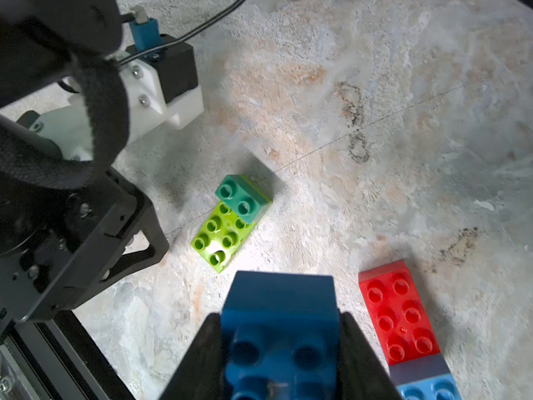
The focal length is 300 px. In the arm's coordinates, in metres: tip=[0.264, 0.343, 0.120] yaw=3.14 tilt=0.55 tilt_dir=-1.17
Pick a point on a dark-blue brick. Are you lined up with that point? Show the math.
Dark-blue brick: pixel (280, 306)
Spot straight below the gripper: (274, 329)
Gap right in the picture ≈ 0.004 m
Gap up in the picture ≈ 0.010 m
Picture right, in the arm's axes = (cos(yaw), sin(yaw)) = (cos(3.14), sin(3.14)) = (-1.000, 0.002)
Picture up, in the arm's axes = (-sin(yaw), cos(yaw)) = (-0.002, -1.000)
Move = gap right · picture right + gap up · picture up = 0.004 · (-1.000, 0.002) + 0.010 · (-0.002, -1.000) = (-0.004, -0.010) m
Goal = tip + move = (0.264, 0.343) + (-0.004, -0.010) = (0.260, 0.333) m
Distance to move = √((-0.004)² + (-0.010)²) = 0.011 m
Lined up (within 0.02 m)? 0.011 < 0.02, so yes
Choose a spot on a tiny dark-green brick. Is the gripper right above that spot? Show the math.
Tiny dark-green brick: pixel (244, 198)
Spot straight below the gripper: (274, 329)
Gap right in the picture ≈ -0.044 m
Gap up in the picture ≈ 0.030 m
Picture right, in the arm's axes = (cos(yaw), sin(yaw)) = (cos(3.14), sin(3.14)) = (-1.000, 0.002)
Picture up, in the arm's axes = (-sin(yaw), cos(yaw)) = (-0.002, -1.000)
Move = gap right · picture right + gap up · picture up = -0.044 · (-1.000, 0.002) + 0.030 · (-0.002, -1.000) = (0.044, -0.030) m
Goal = tip + move = (0.264, 0.343) + (0.044, -0.030) = (0.308, 0.313) m
Distance to move = √(0.044² + (-0.030)²) = 0.053 m
Lined up (within 0.02 m)? 0.053 ≥ 0.02, so no
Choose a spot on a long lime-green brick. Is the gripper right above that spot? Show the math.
Long lime-green brick: pixel (220, 234)
Spot straight below the gripper: (274, 329)
Gap right in the picture ≈ -0.066 m
Gap up in the picture ≈ 0.004 m
Picture right, in the arm's axes = (cos(yaw), sin(yaw)) = (cos(3.14), sin(3.14)) = (-1.000, 0.002)
Picture up, in the arm's axes = (-sin(yaw), cos(yaw)) = (-0.002, -1.000)
Move = gap right · picture right + gap up · picture up = -0.066 · (-1.000, 0.002) + 0.004 · (-0.002, -1.000) = (0.066, -0.004) m
Goal = tip + move = (0.264, 0.343) + (0.066, -0.004) = (0.330, 0.339) m
Distance to move = √(0.066² + (-0.004)²) = 0.066 m
Lined up (within 0.02 m)? 0.066 ≥ 0.02, so no
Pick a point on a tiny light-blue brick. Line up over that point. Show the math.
Tiny light-blue brick: pixel (429, 395)
Spot straight below the gripper: (274, 329)
Gap right in the picture ≈ 0.065 m
Gap up in the picture ≈ -0.065 m
Picture right, in the arm's axes = (cos(yaw), sin(yaw)) = (cos(3.14), sin(3.14)) = (-1.000, 0.002)
Picture up, in the arm's axes = (-sin(yaw), cos(yaw)) = (-0.002, -1.000)
Move = gap right · picture right + gap up · picture up = 0.065 · (-1.000, 0.002) + (-0.065) · (-0.002, -1.000) = (-0.065, 0.065) m
Goal = tip + move = (0.264, 0.343) + (-0.065, 0.065) = (0.199, 0.408) m
Distance to move = √((-0.065)² + 0.065²) = 0.092 m
Lined up before moving (within 0.02 m)? 0.092 ≥ 0.02, so no
